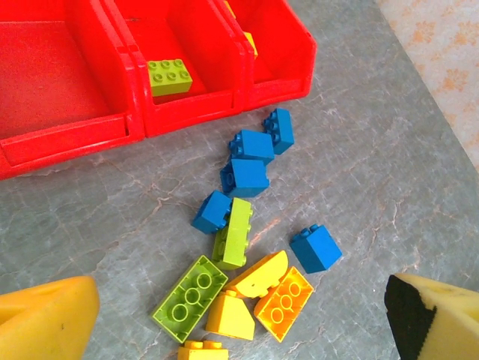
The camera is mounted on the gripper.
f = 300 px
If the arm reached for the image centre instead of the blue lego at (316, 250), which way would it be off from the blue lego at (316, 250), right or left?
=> left
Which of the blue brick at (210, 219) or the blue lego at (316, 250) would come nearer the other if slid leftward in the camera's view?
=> the blue lego
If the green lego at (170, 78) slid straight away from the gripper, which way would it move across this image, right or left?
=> left
